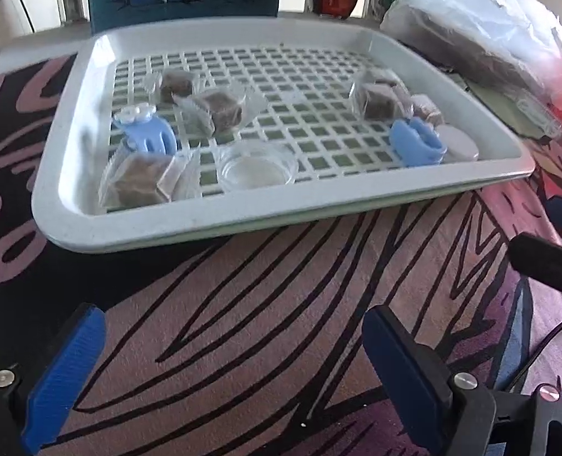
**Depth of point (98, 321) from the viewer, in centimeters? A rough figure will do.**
10 cm from the camera.

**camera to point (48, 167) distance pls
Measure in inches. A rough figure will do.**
It's roughly 5 in from the lens.

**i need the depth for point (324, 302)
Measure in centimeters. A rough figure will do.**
15 cm or so.

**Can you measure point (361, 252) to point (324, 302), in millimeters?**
Looks like 36 mm.

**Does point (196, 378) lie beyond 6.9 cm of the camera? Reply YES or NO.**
YES

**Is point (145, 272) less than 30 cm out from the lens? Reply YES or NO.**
YES

